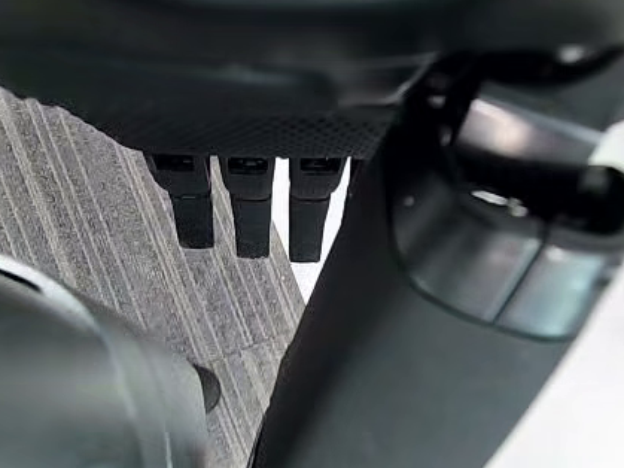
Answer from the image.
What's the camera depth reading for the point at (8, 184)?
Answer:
54.6 centimetres.
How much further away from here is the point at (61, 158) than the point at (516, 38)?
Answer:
52.8 centimetres.
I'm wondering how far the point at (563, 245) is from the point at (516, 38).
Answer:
2.1 centimetres.
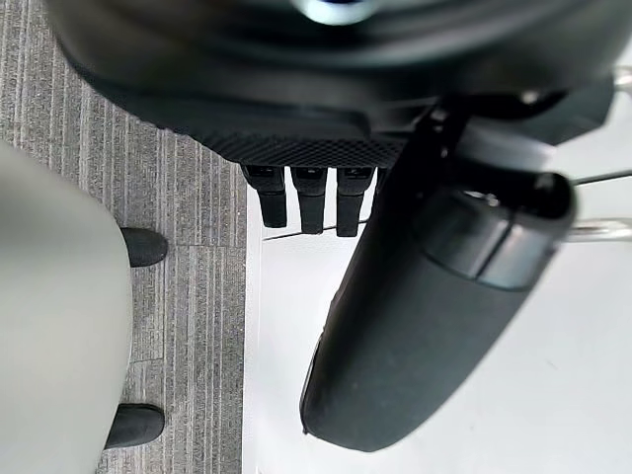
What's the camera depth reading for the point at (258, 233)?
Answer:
59.1 centimetres.
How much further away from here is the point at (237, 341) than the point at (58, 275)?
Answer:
49.5 centimetres.
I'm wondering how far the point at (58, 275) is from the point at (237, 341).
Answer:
53.3 centimetres.
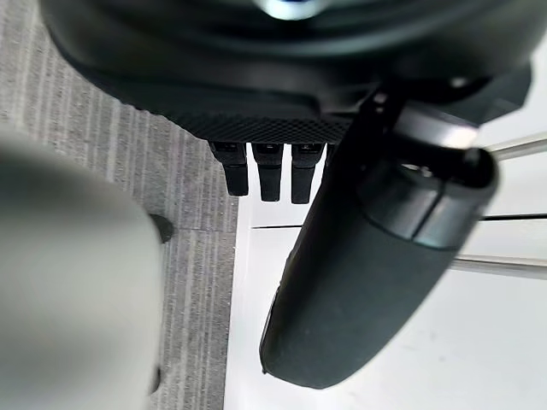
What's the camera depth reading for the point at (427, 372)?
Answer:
19.9 centimetres.
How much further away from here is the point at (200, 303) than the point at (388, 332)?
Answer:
55.0 centimetres.
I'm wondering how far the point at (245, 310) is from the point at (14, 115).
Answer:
59.3 centimetres.
